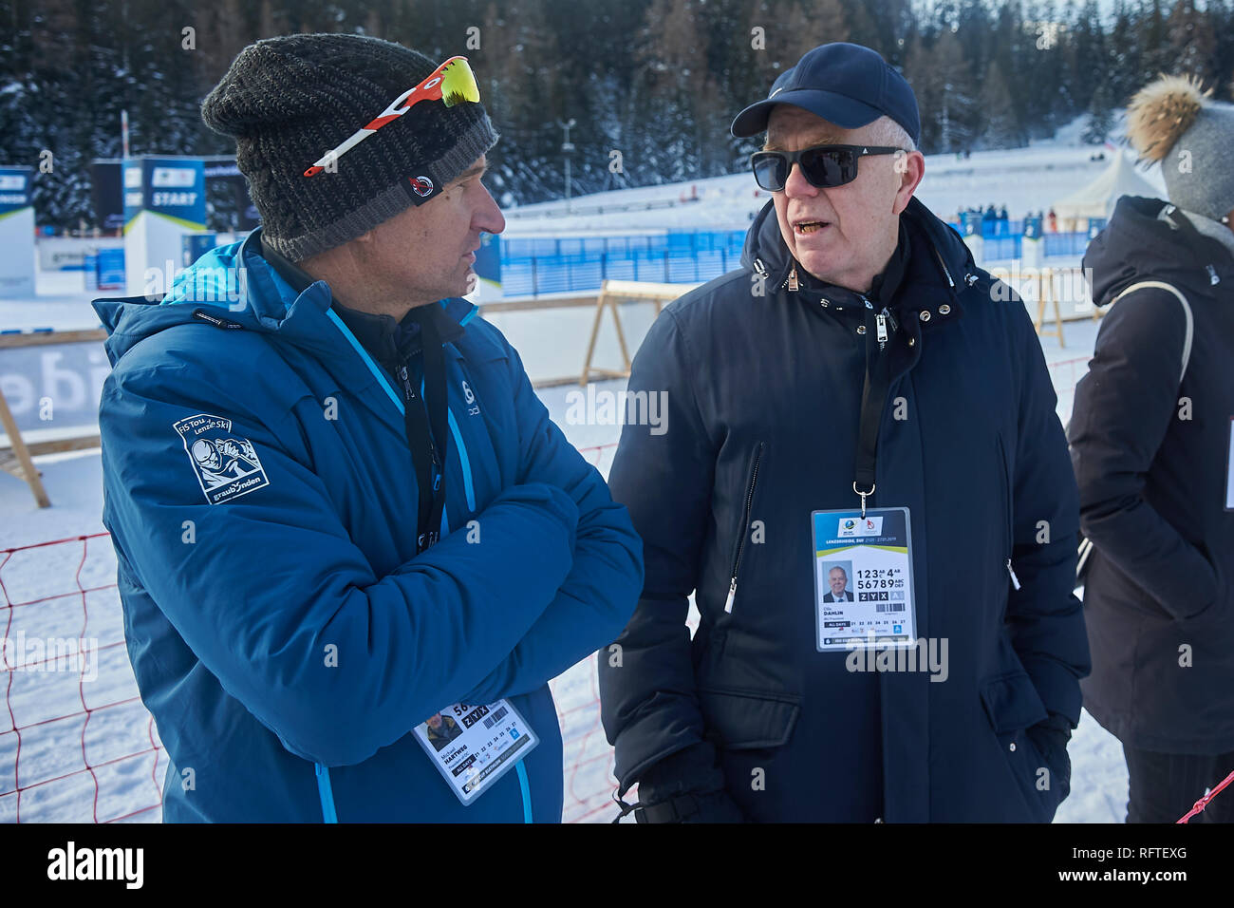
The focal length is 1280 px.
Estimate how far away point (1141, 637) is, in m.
1.601
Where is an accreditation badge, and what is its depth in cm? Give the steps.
Location: (863, 578)
Endpoints: (858, 508), (867, 645)
Size in pixels = √((867 - 858)² + (645 - 508)²) = 137 px
True size ≈ 13.6 cm
Depth = focal length · true size / size in pixels = 1280 · 13.6 / 137 = 127.1 cm
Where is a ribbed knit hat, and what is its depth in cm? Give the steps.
Location: (322, 116)
Endpoints: (201, 116), (485, 151)
Size in pixels = √((485 - 201)² + (151 - 116)²) = 286 px
True size ≈ 24.9 cm
Depth = focal length · true size / size in pixels = 1280 · 24.9 / 286 = 111.4 cm
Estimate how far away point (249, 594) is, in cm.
96.7
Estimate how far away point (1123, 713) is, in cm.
161.0
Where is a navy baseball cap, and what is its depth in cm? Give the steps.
Location: (838, 90)
Endpoints: (737, 115), (909, 87)
Size in pixels = √((909 - 737)² + (115 - 87)²) = 174 px
True size ≈ 17.8 cm
Depth = focal length · true size / size in pixels = 1280 · 17.8 / 174 = 130.9 cm
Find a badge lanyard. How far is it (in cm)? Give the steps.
Location: (872, 402)
Endpoints: (863, 516), (868, 300)
Size in pixels = √((868 - 863)² + (516 - 300)²) = 216 px
True size ≈ 21.2 cm
Depth = focal length · true size / size in pixels = 1280 · 21.2 / 216 = 125.6 cm
